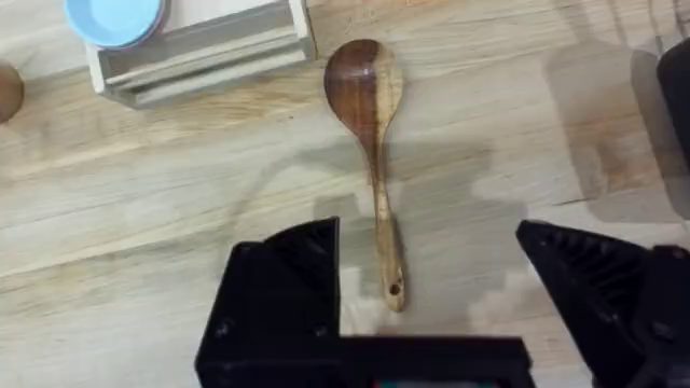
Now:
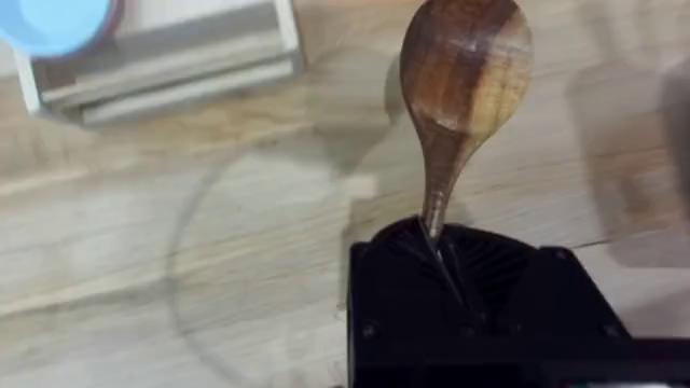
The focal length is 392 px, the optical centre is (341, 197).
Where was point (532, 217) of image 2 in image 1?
[515, 178]
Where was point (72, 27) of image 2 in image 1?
[132, 23]
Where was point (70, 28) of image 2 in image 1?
[130, 23]
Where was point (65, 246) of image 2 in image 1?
[120, 205]
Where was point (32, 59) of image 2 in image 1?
[99, 51]
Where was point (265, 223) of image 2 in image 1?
[283, 186]
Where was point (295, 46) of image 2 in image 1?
[307, 36]
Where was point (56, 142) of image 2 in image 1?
[114, 121]
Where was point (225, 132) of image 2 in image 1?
[250, 109]
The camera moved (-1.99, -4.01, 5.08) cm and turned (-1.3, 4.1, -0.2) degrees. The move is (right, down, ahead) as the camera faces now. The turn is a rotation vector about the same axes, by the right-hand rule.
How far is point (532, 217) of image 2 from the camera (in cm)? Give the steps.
Match in image 1: (515, 178)
Lens distortion: small
Without the rotation = (515, 178) rotated by (1.3, -4.1, 0.2) degrees = (483, 170)
Parallax in x = 483 - 532 = -49 px
Pixels from centre = 483 - 341 = 142 px
Depth = (focal length * move right - pixels from centre * move ahead) / parallax = (392 * (-1.99) - 142 * 5.08) / (-49) = (-780.08 - 721.36) / (-49) = -1501.44 / (-49) = 30.6 cm
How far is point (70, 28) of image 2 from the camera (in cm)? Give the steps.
Match in image 1: (130, 23)
Lens distortion: small
Without the rotation = (130, 23) rotated by (1.3, -4.1, 0.2) degrees = (90, 4)
Parallax in y = 4 - 28 = -24 px
Pixels from centre = 4 - 197 = -193 px
Depth = (focal length * move down - pixels from centre * move ahead) / parallax = (392 * (-4.01) - (-193) * 5.08) / (-24) = (-1571.92 - (-980.44)) / (-24) = -591.48 / (-24) = 24.6 cm
